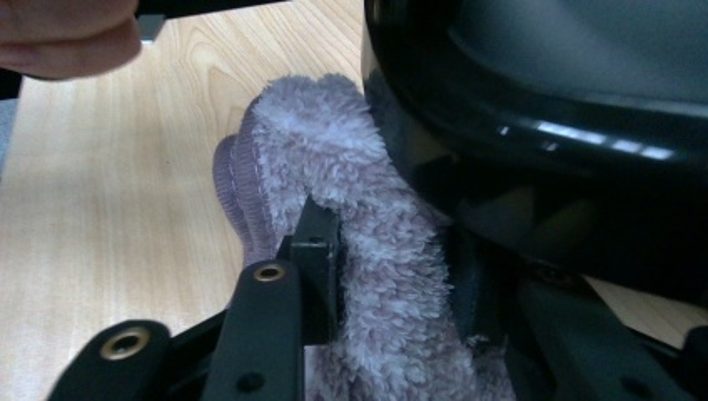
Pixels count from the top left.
<question>What's the distance to the cloth at [368, 251] from the camera position?</question>
<answer>3.2 in.</answer>
<question>Check whether the distance from the camera to the spot at [209, 47] is below 5.9 in. Yes or no?</question>
<answer>No.</answer>
<question>distance camera the spot at [436, 304]</question>
<answer>3.2 in.</answer>
<question>how far is it the cloth at [368, 251] to the spot at [490, 279]</question>
<answer>1.1 in.</answer>
<question>What's the z-distance of the spot at [62, 72] from the camera?</question>
<answer>4.3 in.</answer>
<question>What's the depth to the spot at [490, 279]?</question>
<answer>3.1 in.</answer>
<question>Depth-wise, the spot at [202, 101] or the spot at [416, 329]: which comes first?</question>
<answer>The spot at [416, 329].</answer>
